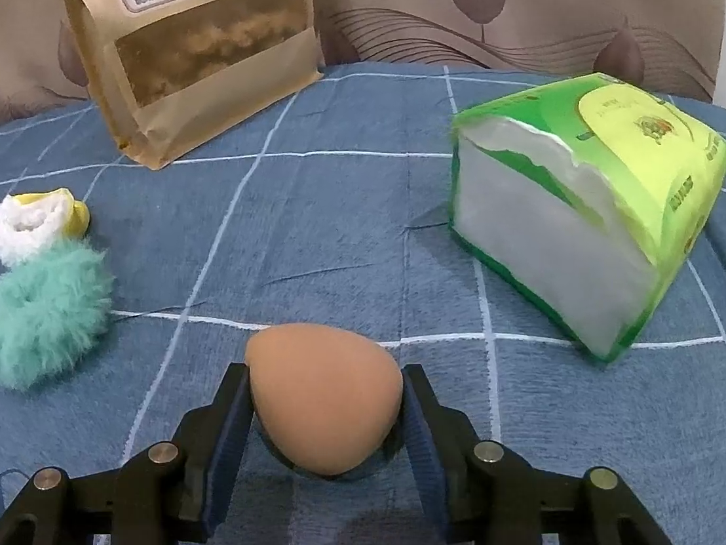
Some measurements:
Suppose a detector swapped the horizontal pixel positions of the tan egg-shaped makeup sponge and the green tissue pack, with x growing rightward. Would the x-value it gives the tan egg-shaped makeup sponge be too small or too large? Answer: too large
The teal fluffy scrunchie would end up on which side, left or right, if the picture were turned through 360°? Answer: left
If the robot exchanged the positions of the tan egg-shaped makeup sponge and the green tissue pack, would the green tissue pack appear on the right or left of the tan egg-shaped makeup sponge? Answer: left
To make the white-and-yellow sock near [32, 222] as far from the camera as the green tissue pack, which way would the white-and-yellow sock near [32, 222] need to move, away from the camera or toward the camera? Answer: toward the camera
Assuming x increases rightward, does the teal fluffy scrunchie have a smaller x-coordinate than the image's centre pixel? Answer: yes
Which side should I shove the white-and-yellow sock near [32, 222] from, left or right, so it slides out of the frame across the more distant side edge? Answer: left
